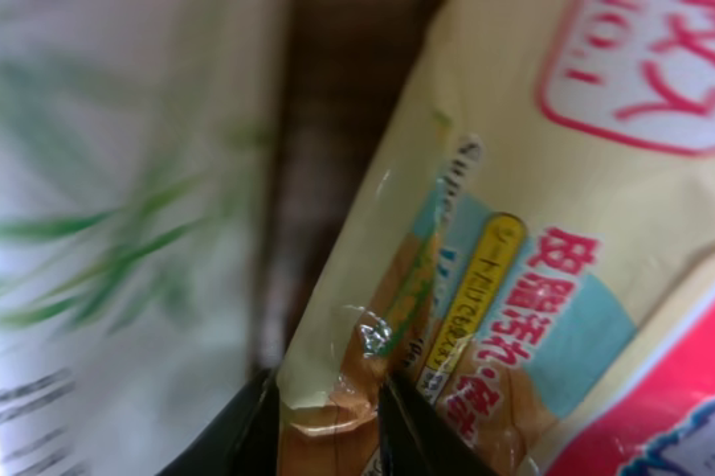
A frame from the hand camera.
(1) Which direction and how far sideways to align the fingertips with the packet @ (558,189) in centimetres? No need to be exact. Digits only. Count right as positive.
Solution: 5
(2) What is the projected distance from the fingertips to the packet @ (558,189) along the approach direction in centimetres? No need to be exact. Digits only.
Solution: 1
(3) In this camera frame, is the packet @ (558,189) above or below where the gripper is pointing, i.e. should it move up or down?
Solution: up
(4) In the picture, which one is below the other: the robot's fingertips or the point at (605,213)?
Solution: the robot's fingertips
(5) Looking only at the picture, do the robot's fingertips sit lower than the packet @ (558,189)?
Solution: yes
